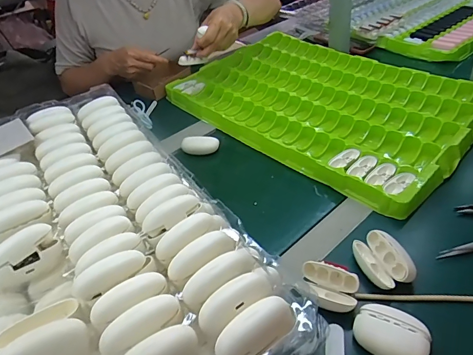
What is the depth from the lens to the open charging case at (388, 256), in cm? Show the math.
Edge pixels: (372, 230), (405, 283)
Physical size parallel to the image plane: about 7.4 cm
Apparent size = sqrt((405 - 372)^2 + (283 - 230)^2) = 62 px
Focal length: about 360 px
Depth = focal length * physical size / apparent size = 360 * 7.4 / 62 = 43.0 cm
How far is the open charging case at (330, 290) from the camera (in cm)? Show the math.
Edge pixels: (304, 278), (358, 278)
Physical size parallel to the image plane: about 6.0 cm
Apparent size = 358 - 304 = 54 px
Depth = focal length * physical size / apparent size = 360 * 6.0 / 54 = 40.0 cm
